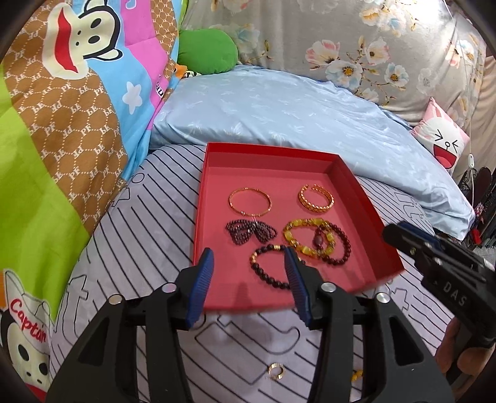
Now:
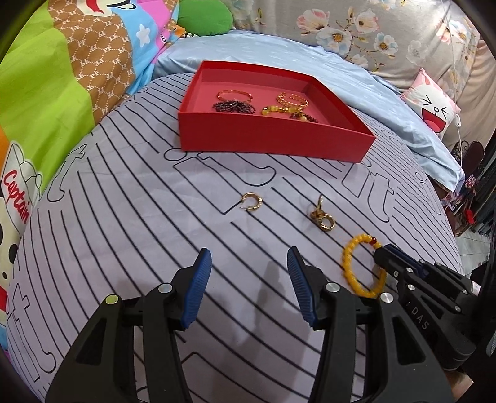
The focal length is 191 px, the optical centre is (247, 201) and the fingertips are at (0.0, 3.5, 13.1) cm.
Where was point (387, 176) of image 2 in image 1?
[405, 287]
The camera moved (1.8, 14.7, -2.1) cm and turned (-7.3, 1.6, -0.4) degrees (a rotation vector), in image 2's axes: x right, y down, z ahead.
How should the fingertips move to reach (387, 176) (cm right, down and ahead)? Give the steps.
In image 1: (405, 287)
Lens distortion: too large to triangulate
Depth by eye ≈ 24.2 cm
Right of the camera ≈ 22.2 cm
Down from the camera ≈ -3.9 cm
From the fingertips = (right, down, depth) − fingertips = (22.2, -3.9, 24.2) − (0.0, 3.5, 13.1) = (22.2, -7.4, 11.1) cm
Between the fingers? no
